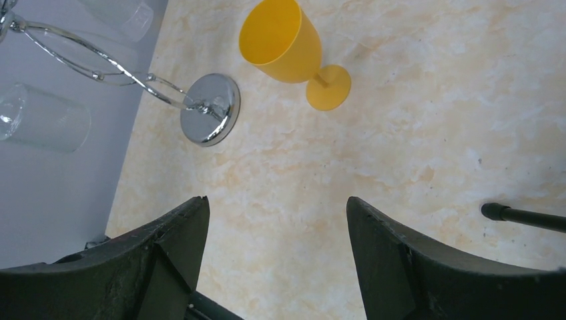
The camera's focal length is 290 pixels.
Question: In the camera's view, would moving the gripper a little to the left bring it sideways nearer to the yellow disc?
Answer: no

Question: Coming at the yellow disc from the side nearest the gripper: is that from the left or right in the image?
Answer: left

